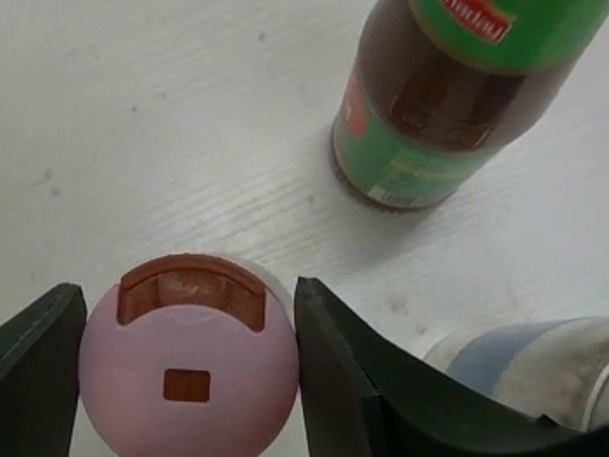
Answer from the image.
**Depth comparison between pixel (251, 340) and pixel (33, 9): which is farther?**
In terms of distance to the camera, between pixel (251, 340) and pixel (33, 9) the larger belongs to pixel (33, 9).

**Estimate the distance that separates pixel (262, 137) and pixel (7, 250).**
distance from pixel (262, 137) to pixel (7, 250) is roughly 11.2 centimeters

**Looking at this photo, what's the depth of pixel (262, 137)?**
The range from the camera to pixel (262, 137) is 27.5 centimeters.

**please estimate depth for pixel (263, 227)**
In camera coordinates, pixel (263, 227) has a depth of 26.8 centimeters.

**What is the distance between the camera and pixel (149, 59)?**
From the lens, pixel (149, 59) is about 27.8 centimeters away.

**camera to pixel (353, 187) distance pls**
Looking through the camera, pixel (353, 187) is about 27.3 centimeters away.

